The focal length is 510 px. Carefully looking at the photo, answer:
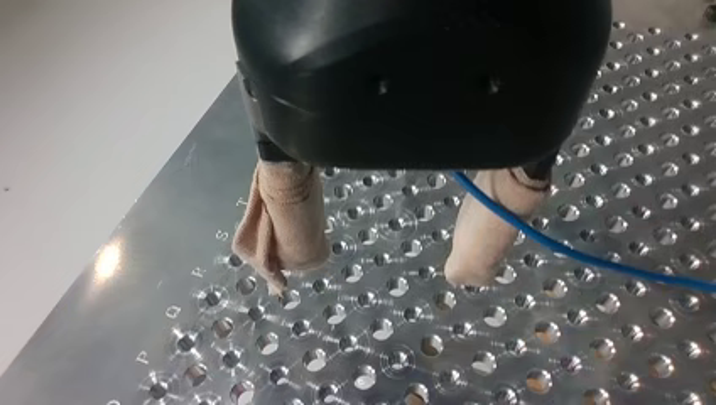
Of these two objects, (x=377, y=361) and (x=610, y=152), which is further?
(x=610, y=152)

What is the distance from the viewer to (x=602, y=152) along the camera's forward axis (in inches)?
9.81

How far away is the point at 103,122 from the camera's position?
0.28 metres

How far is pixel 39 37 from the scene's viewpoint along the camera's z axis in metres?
0.34

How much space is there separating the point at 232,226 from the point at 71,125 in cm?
12.5

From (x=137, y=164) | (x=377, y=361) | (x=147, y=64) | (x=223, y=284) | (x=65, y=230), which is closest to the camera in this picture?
(x=377, y=361)

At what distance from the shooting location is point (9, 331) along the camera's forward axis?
0.21m

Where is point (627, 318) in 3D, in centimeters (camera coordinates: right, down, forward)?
(10.2, 3.9, 19.9)

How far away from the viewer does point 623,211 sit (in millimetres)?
228

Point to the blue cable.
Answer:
(583, 257)

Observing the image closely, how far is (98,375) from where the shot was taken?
0.643ft

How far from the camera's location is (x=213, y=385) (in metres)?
0.19

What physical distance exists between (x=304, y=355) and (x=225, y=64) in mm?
193

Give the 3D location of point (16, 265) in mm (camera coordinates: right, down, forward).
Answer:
(-156, 21, 230)

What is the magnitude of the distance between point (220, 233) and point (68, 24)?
8.71 inches

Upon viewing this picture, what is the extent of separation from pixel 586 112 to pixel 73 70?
29.8 cm

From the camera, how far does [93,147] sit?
0.893ft

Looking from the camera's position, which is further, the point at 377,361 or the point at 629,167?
the point at 629,167
